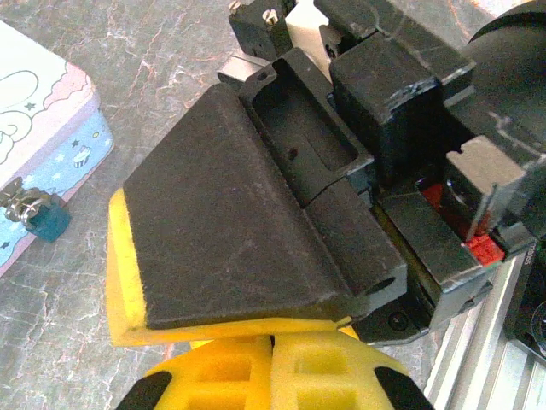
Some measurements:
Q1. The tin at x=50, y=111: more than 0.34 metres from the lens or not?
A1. no

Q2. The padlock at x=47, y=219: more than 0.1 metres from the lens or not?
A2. yes

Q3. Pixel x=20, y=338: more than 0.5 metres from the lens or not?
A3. no

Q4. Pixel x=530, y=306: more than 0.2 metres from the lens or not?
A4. yes

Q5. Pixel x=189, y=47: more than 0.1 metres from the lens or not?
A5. yes

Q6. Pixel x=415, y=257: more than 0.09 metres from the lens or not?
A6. no

